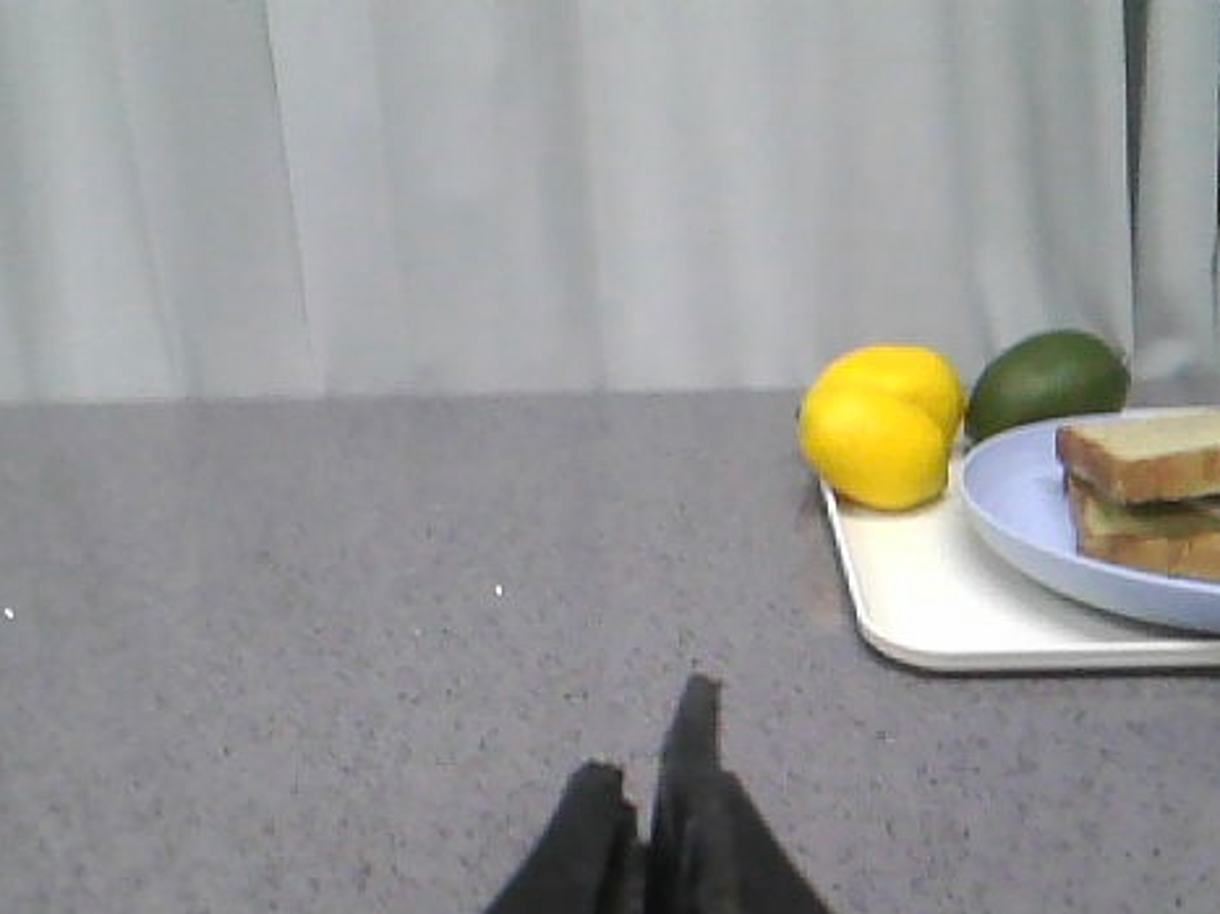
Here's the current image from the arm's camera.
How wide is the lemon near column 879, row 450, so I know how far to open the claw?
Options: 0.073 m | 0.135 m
0.073 m
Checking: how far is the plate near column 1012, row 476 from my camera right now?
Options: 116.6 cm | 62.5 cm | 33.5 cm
62.5 cm
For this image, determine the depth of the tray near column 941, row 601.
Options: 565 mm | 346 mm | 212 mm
565 mm
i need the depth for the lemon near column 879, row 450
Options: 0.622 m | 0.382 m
0.622 m
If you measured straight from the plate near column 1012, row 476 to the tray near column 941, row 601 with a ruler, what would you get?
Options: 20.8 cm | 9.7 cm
9.7 cm
